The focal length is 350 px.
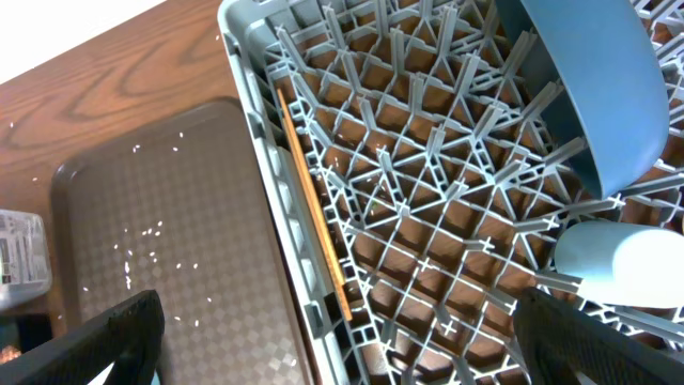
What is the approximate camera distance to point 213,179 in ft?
1.446

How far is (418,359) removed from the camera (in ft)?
1.173

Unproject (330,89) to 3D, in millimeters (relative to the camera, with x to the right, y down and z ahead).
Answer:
(-10, -124, 424)

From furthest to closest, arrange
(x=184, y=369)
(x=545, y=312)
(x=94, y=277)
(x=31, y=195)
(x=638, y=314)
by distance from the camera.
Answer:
1. (x=31, y=195)
2. (x=94, y=277)
3. (x=184, y=369)
4. (x=638, y=314)
5. (x=545, y=312)

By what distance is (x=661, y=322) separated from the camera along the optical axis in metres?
0.300

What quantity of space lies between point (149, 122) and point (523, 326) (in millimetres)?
513

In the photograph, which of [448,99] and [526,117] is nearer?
[526,117]

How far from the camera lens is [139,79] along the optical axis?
19.33 inches

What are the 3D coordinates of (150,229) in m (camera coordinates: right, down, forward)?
(-0.244, 0.050, 0.447)

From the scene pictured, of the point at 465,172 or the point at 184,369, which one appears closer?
the point at 465,172

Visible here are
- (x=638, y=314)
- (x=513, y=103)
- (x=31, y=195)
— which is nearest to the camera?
(x=638, y=314)

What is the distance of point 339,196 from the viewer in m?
0.393

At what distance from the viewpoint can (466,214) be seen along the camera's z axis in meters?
0.372

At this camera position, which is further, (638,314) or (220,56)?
(220,56)

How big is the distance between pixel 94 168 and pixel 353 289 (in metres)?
0.393

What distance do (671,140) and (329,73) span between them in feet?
1.191

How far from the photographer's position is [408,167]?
390mm

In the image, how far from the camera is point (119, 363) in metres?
0.079

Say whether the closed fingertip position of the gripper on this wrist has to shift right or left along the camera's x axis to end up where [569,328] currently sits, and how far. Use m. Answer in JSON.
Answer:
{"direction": "right", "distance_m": 0.049}

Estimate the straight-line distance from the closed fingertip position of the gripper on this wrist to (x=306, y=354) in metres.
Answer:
0.324

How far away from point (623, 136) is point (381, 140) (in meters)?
0.233

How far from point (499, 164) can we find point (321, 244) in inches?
8.33

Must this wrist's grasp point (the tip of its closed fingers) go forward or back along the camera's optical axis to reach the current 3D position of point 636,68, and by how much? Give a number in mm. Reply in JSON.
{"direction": "forward", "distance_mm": 98}

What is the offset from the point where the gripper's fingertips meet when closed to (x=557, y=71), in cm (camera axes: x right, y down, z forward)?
(12.2, -10.1, 9.6)

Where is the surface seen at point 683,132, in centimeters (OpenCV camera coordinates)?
(33.9, -5.7, 33.8)

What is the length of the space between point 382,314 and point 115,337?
0.332 m

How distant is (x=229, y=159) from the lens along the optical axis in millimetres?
440
